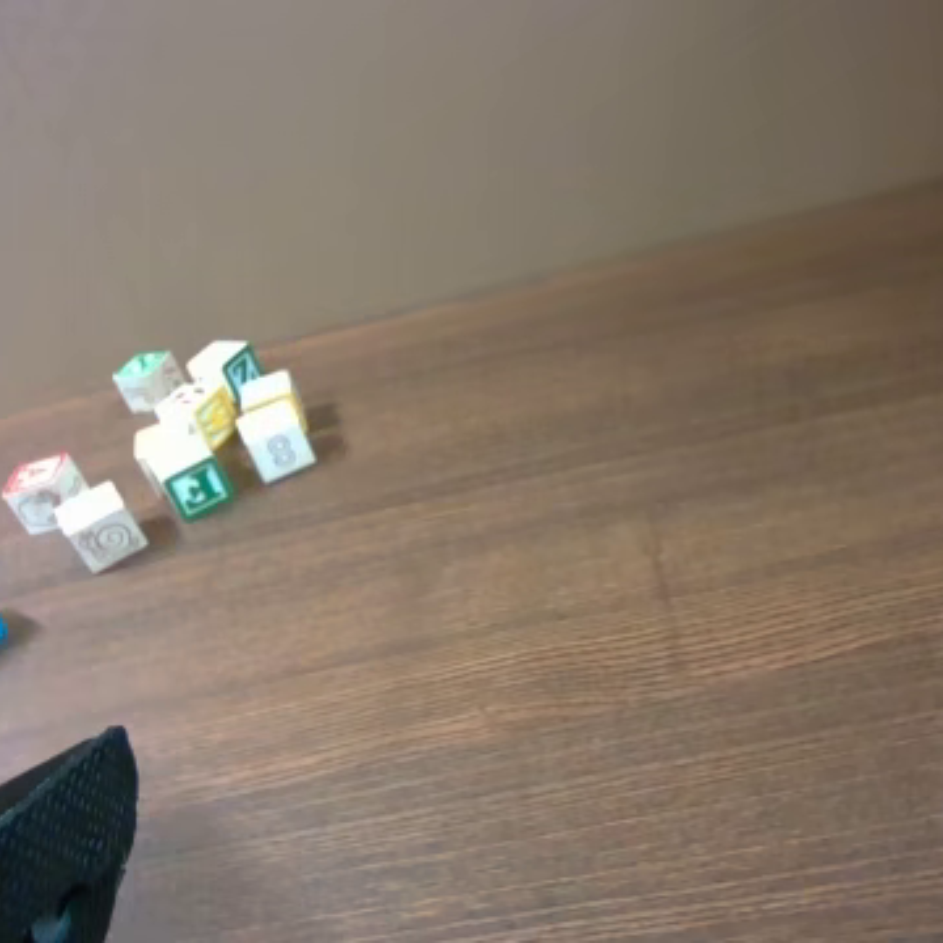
Question: Does the right half of the photo contain less or more of the pale wooden cube at (95,522) than the left half?
Answer: less

Question: For someone facing the lens head-on, which arm, left or right, would have to reach across their body to touch the pale wooden cube at (95,522)?
Answer: left

